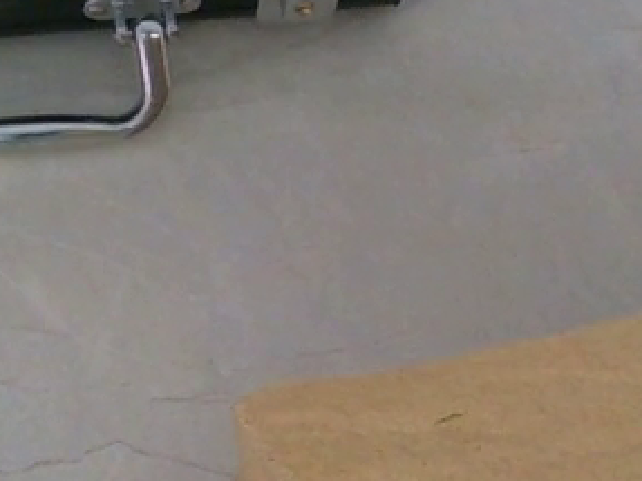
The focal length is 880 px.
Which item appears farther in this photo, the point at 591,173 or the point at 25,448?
the point at 591,173

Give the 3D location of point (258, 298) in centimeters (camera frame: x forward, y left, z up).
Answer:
(28.1, 2.0, -1.9)

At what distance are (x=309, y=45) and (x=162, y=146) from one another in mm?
65

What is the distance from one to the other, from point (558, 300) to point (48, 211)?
6.72 inches

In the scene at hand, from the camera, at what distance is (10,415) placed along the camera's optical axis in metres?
0.26

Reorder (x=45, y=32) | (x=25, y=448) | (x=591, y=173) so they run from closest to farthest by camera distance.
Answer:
(x=25, y=448) < (x=45, y=32) < (x=591, y=173)

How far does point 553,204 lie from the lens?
0.31m

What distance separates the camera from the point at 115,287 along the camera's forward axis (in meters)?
0.28

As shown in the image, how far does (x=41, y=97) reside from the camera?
29.0 centimetres

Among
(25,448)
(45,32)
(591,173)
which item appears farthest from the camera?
(591,173)

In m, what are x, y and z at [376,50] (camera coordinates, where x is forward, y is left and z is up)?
(0.318, -0.020, 0.067)

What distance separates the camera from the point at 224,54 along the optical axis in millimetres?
308

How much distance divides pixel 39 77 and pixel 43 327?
0.09m

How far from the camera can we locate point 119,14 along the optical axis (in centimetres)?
27.1

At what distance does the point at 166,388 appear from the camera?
26.7 centimetres

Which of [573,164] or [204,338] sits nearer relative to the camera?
[204,338]

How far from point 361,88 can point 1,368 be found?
0.499 ft

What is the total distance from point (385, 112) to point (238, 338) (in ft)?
0.31

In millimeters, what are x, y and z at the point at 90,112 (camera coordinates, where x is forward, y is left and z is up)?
(291, 76, 42)

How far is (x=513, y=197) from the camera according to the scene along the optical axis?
308mm

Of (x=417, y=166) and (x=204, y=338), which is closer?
(x=204, y=338)

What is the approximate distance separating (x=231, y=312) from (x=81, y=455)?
0.06m

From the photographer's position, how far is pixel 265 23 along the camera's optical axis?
0.31m
